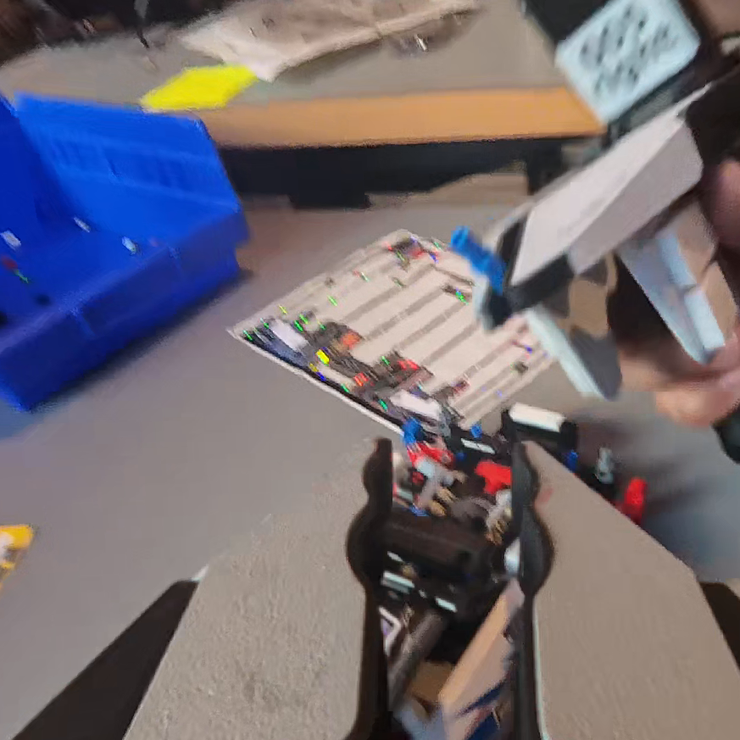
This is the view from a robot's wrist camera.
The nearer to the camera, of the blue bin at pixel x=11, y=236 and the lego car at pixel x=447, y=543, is the lego car.
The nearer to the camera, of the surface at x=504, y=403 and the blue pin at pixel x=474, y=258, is the blue pin at pixel x=474, y=258.
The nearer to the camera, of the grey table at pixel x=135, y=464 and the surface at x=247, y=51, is the grey table at pixel x=135, y=464.
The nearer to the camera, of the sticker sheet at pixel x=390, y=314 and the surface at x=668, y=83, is the surface at x=668, y=83.
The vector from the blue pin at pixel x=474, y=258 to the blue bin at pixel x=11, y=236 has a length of 25.3 in.
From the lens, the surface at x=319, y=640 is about 3.2 in away.
